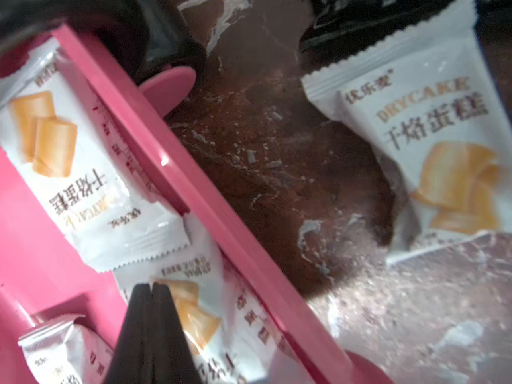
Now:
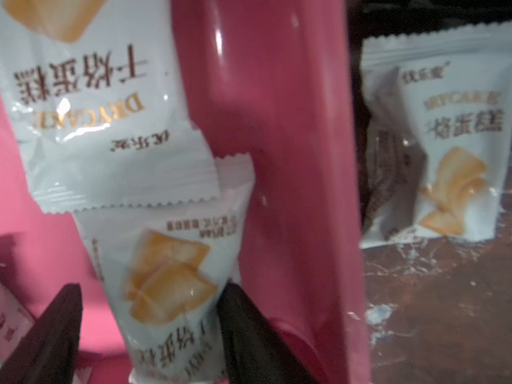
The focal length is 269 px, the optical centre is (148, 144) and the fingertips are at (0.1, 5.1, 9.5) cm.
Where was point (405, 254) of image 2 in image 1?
[472, 257]
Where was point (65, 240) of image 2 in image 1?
[115, 292]
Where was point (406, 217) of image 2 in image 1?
[414, 223]
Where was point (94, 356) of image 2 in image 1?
out of view
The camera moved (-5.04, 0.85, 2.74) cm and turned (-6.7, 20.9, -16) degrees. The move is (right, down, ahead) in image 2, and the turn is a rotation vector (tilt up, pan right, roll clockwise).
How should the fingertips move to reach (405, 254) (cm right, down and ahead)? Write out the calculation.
In image 1: (472, 257)
Lens distortion: small
With the camera's turn undone = (472, 257) rotated by (6.7, -20.9, 16) degrees = (268, 247)
Disparity in x = 268 − 405 = -137 px
Pixels from centre = 268 − 148 = 120 px
Depth = (focal length × move right − pixels from centre × move ahead) / disparity = (269 × (-5.04) − 120 × 2.74) / (-137) = (-1355.76 − 328.8) / (-137) = -1684.56 / (-137) = 12.3 cm
Right of the camera ≈ 11.8 cm
Down from the camera ≈ 4.7 cm
From the fingertips = (right, down, depth) − fingertips = (11.8, 4.7, 12.3) − (0.1, 5.1, 9.5) = (11.7, -0.4, 2.8) cm
Would the fingertips close on that exact spot? no
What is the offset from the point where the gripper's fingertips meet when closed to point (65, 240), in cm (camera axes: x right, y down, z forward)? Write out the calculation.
In image 1: (115, 292)
Lens distortion: small
With the camera's turn undone = (115, 292) rotated by (6.7, -20.9, 16) degrees = (-29, 241)
Disparity in x = -29 − 65 = -94 px
Pixels from centre = -29 − 148 = -177 px
Depth = (focal length × move right − pixels from centre × move ahead) / disparity = (269 × (-5.04) − (-177) × 2.74) / (-94) = (-1355.76 − (-484.98)) / (-94) = -870.78 / (-94) = 9.3 cm
Right of the camera ≈ -2.9 cm
Down from the camera ≈ 3.1 cm
From the fingertips = (right, down, depth) − fingertips = (-2.9, 3.1, 9.3) − (0.1, 5.1, 9.5) = (-3.0, -2.0, -0.2) cm
Would the fingertips close on that exact spot? no
